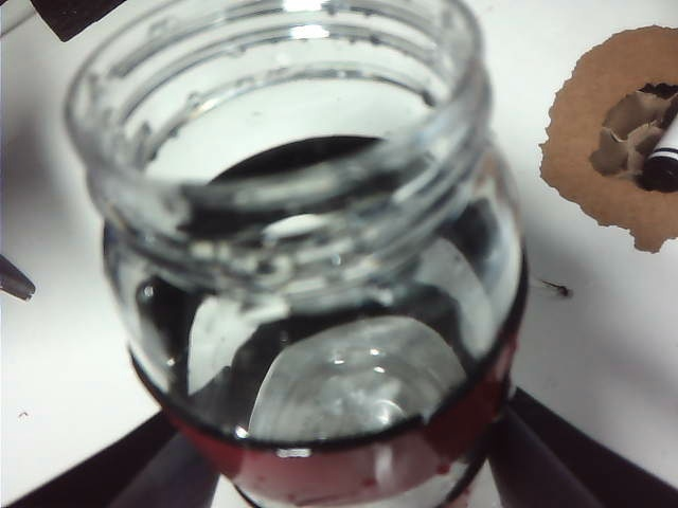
<question>From the camera, how far is point (14, 365)? (in inches) No need to be exact.</question>
<answer>9 in</answer>
<question>I'm wondering how far point (527, 372) is from point (33, 387). (in inches) No need to be exact.</question>
<answer>8 in</answer>
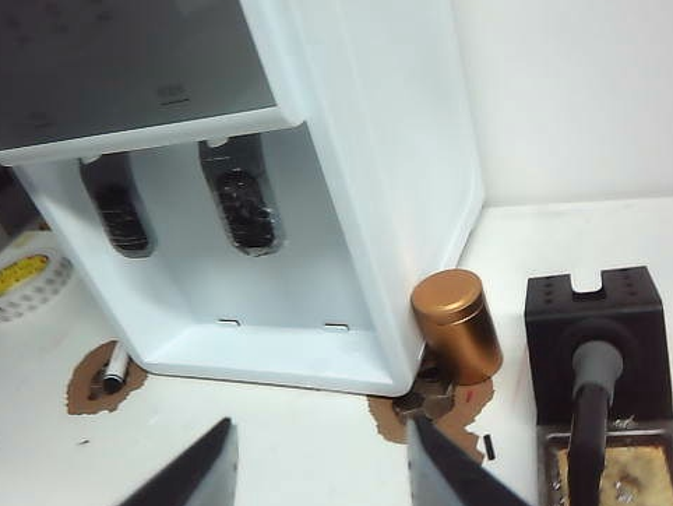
<question>From the camera, how far is point (443, 311)? (in inches) No need to be exact.</question>
<answer>16 in</answer>
<question>I'm wondering how far point (518, 475) is from point (606, 295). (in inches) No need to be exact.</question>
<answer>4 in</answer>
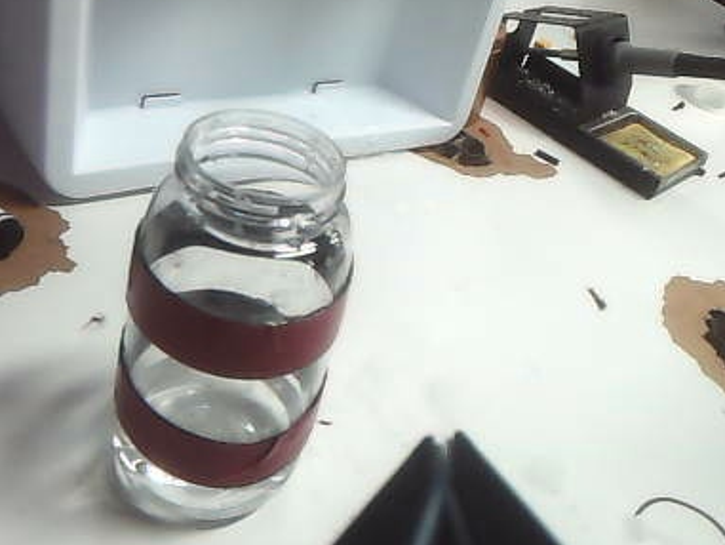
<question>From the camera, how far is point (659, 290)? (in inches) No need to be exact.</question>
<answer>20 in</answer>
<question>I'm wondering how far point (722, 300) is from point (370, 4). (in inches) No need to be exact.</question>
<answer>11 in</answer>
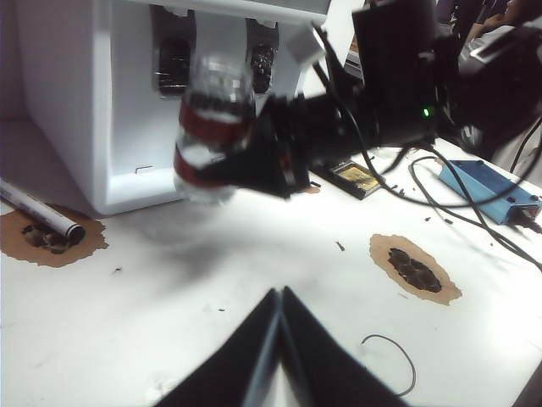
<question>From the camera, how far is point (42, 80)? (in inches) No need to be exact.</question>
<answer>19 in</answer>
<question>I'm wondering how far point (116, 233) is from point (85, 86). (in inches) No need to be exact.</question>
<answer>6 in</answer>
